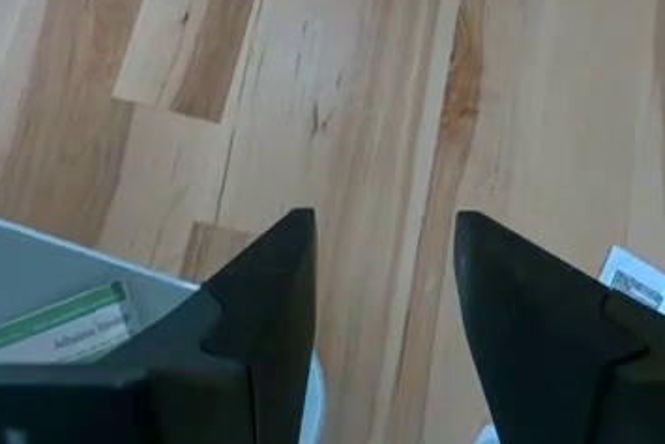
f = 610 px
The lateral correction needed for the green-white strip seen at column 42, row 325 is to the left.
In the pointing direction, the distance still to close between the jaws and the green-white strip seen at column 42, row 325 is 8 cm.
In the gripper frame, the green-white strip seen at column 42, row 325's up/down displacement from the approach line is 8 cm down.
